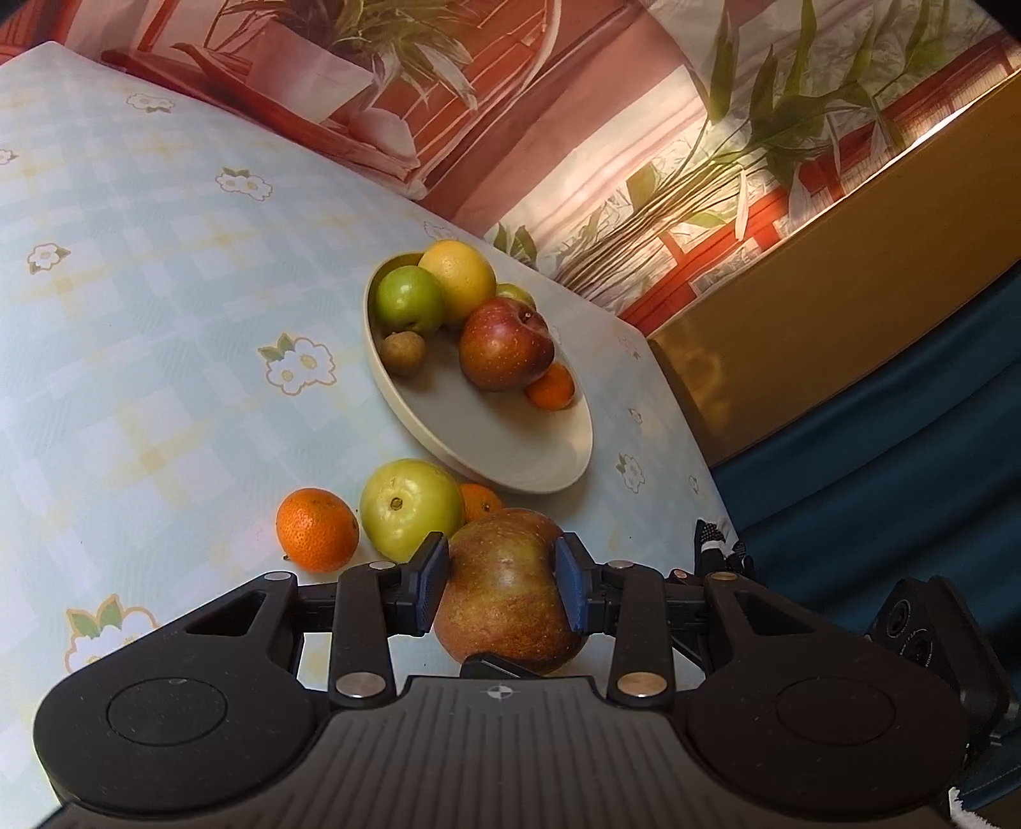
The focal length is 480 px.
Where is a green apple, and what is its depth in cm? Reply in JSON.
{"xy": [411, 506], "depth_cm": 19.7}
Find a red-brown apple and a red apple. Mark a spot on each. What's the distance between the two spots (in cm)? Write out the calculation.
Red-brown apple: pixel (506, 600), depth ≈ 14.1 cm
Red apple: pixel (506, 344), depth ≈ 28.5 cm
Gap in the image plane ≈ 10.4 cm
Depth gap = 28.5 - 14.1 = 14.4 cm
Straight-line distance = √(gap in the image plane² + depth gap²) = √(10.4² + 14.4²) = 17.8 cm
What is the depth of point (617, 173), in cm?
56.1
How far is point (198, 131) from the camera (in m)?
0.263
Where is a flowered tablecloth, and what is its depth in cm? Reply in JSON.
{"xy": [128, 318], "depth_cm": 17.3}
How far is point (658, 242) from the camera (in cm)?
66.9
